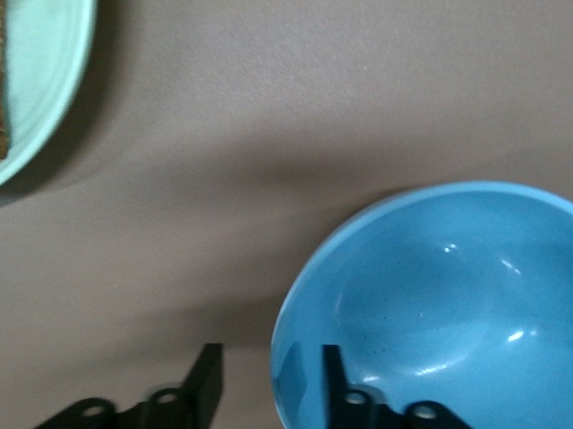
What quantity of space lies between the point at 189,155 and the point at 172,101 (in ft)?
0.078

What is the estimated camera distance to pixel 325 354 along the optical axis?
148 mm

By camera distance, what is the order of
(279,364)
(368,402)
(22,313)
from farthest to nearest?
(22,313) > (279,364) > (368,402)

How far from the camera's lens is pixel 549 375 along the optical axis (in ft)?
0.523

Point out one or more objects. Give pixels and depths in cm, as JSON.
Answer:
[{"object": "blue bowl", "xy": [463, 317], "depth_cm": 17.3}]

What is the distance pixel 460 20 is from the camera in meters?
0.157

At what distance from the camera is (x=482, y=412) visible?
17.1 centimetres

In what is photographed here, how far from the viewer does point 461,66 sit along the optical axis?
0.527 feet

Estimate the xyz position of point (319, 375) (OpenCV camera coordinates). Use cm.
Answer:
(1.4, 6.8, 16.1)

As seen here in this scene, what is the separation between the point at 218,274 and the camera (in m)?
0.185

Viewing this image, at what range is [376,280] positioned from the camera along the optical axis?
0.558 ft

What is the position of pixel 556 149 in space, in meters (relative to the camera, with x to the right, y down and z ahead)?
(0.119, -0.029, 0.168)

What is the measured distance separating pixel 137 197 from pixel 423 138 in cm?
13.0

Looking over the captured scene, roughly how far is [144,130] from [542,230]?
16.5 centimetres

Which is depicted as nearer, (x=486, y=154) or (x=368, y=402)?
(x=368, y=402)

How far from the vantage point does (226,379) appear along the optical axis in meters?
0.199

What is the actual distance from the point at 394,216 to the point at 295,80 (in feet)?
0.230

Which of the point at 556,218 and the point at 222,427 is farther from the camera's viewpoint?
the point at 222,427
